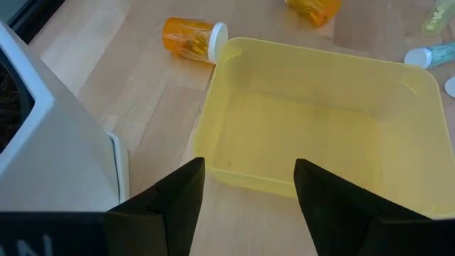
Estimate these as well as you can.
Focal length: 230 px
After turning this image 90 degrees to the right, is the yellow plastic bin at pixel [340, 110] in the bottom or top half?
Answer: bottom
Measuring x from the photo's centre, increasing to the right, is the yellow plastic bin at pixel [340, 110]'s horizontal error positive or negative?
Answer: positive
